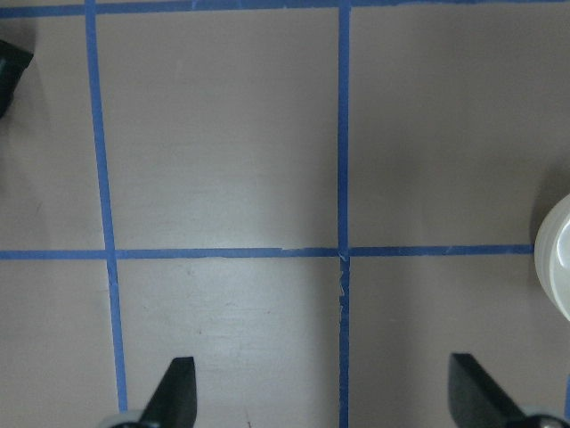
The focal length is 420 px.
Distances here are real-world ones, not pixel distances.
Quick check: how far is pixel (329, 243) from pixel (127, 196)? 215 millimeters
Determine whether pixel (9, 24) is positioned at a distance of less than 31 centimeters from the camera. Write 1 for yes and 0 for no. 0
